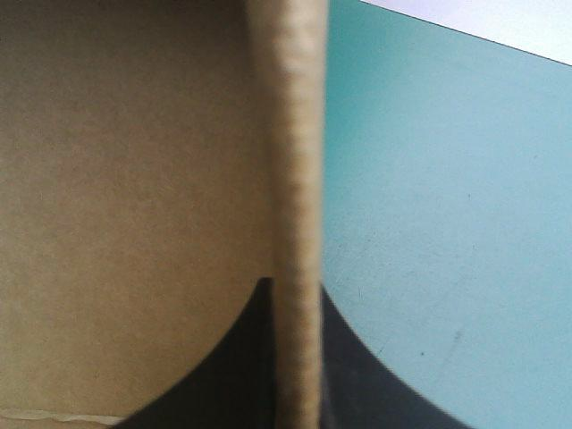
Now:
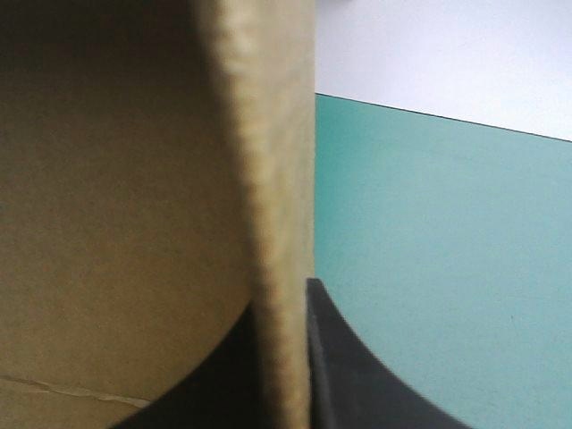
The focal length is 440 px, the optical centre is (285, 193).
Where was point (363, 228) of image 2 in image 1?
[361, 114]
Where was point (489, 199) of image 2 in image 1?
[475, 103]
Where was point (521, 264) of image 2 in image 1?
[488, 157]
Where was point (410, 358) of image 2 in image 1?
[378, 215]
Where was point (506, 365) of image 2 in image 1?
[454, 228]
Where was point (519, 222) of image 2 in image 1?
[496, 124]
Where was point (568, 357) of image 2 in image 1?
[507, 230]
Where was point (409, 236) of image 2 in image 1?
[399, 125]
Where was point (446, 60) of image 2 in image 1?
out of view
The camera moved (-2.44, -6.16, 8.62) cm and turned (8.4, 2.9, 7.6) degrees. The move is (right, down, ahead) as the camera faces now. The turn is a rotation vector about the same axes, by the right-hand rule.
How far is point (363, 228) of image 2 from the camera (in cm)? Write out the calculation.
In image 1: (361, 114)
Lens distortion: small
Corrected for the turn = (361, 114) rotated by (-8.4, -2.9, -7.6) degrees = (331, 172)
Parallax in y = 172 - 228 = -56 px
Pixels from centre = 172 - 193 = -21 px
Depth = (focal length * move down - pixels from centre * move ahead) / parallax = (440 * (-6.16) - (-21) * 8.62) / (-56) = (-2710.4 - (-181.02)) / (-56) = -2529.38 / (-56) = 45.2 cm
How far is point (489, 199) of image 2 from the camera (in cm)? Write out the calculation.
In image 1: (475, 103)
Lens distortion: small
Corrected for the turn = (475, 103) rotated by (-8.4, -2.9, -7.6) degrees = (437, 148)
Parallax in x = 437 - 489 = -52 px
Pixels from centre = 437 - 285 = 152 px
Depth = (focal length * move right - pixels from centre * move ahead) / parallax = (440 * (-2.44) - 152 * 8.62) / (-52) = (-1073.6 - 1310.24) / (-52) = -2383.84 / (-52) = 45.8 cm
